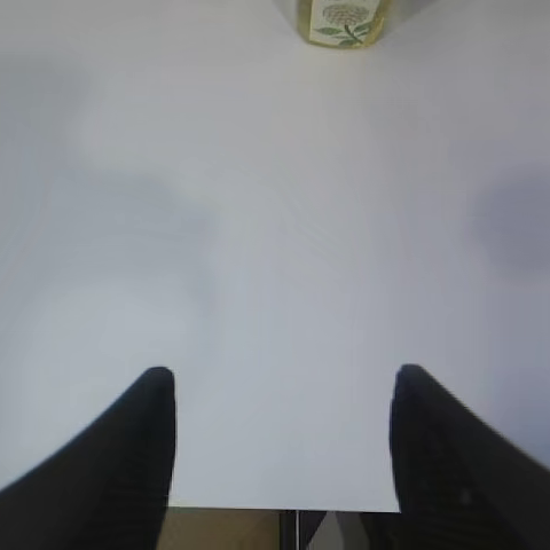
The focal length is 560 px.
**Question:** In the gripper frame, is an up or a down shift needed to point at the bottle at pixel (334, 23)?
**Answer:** Up.

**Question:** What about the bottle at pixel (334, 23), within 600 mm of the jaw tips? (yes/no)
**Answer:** Yes.

